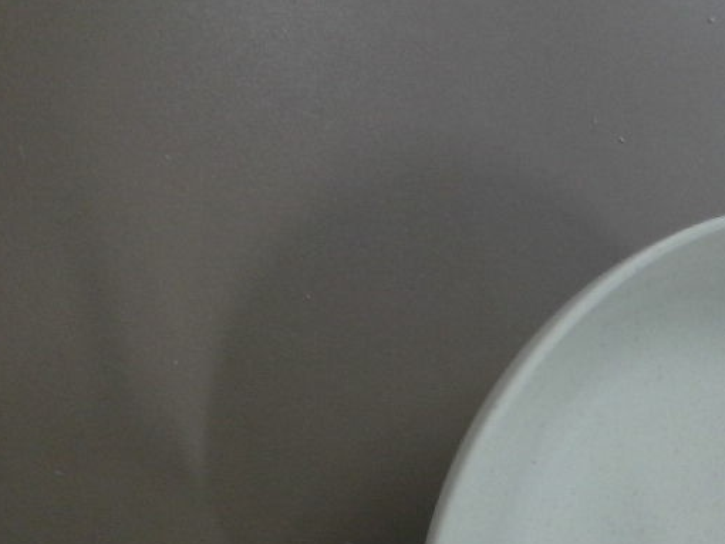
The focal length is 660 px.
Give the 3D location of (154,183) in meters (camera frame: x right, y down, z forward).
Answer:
(-0.062, -0.026, 0.198)

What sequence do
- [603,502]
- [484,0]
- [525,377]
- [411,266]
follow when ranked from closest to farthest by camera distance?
[525,377] < [603,502] < [411,266] < [484,0]

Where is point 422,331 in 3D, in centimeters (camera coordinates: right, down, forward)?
(2.0, 2.0, 22.0)

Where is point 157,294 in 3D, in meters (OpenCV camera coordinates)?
(-0.059, 0.007, 0.192)

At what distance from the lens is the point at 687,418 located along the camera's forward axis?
0.19 meters

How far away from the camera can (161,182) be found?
0.651 ft

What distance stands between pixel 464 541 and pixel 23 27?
7.32 inches

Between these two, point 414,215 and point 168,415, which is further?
point 414,215

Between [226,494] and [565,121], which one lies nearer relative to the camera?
[226,494]

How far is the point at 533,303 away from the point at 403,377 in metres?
0.06

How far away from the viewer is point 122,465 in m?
0.18

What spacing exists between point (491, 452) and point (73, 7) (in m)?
0.17

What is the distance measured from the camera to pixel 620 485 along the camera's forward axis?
0.18 metres

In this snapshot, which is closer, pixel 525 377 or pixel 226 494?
pixel 525 377

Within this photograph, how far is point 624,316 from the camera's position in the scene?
0.18 metres

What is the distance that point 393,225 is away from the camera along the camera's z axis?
224mm

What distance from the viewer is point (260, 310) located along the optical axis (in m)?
0.20

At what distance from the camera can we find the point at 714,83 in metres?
0.30

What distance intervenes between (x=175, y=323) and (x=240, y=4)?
106 mm

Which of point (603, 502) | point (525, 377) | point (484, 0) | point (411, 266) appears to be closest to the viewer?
point (525, 377)

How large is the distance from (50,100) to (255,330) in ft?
0.29

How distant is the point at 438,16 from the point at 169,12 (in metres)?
0.10

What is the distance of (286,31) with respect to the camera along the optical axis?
22.2cm
